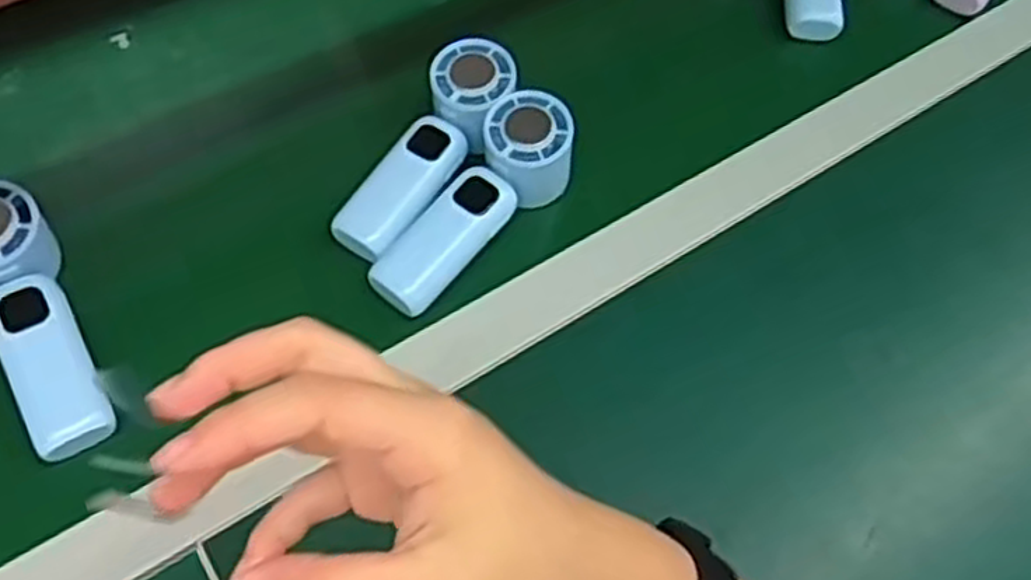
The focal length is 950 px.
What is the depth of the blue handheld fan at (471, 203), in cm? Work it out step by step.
Endpoints: (566, 104), (401, 315)
True size ≈ 16.2 cm
Size in the image = sqrt((566 - 401)^2 + (315 - 104)^2) = 268 px
Depth = focal length * true size / size in the image = 950 * 16.2 / 268 = 57.4 cm
